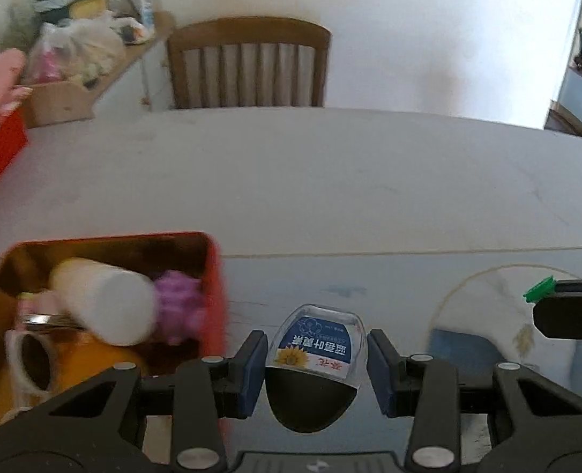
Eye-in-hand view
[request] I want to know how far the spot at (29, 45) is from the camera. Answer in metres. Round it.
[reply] 0.65 metres from the camera.
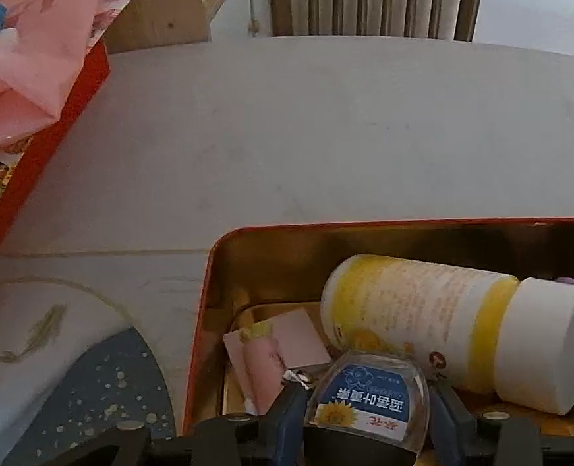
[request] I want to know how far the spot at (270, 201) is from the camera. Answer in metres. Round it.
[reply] 0.32 metres from the camera.
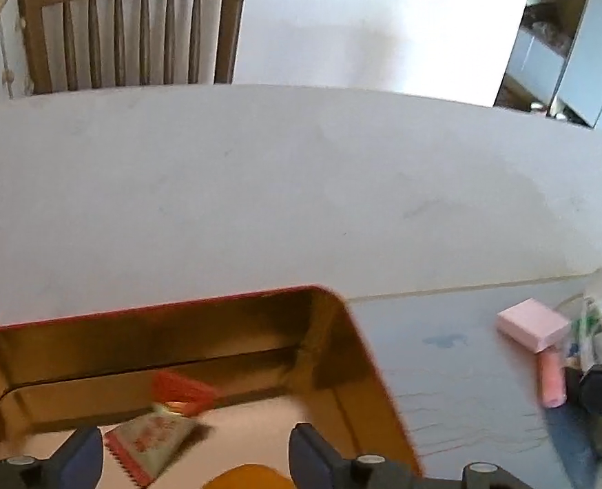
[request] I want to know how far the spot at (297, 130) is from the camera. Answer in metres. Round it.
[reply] 0.49 metres from the camera.
